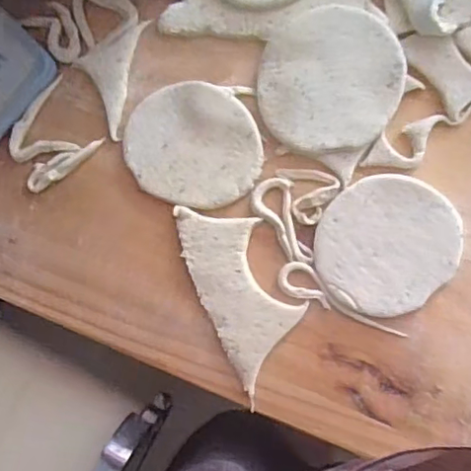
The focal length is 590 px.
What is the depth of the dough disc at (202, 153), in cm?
48.1
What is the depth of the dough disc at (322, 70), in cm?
45.9
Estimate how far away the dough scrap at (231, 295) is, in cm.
47.8
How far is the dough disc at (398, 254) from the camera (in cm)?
46.1
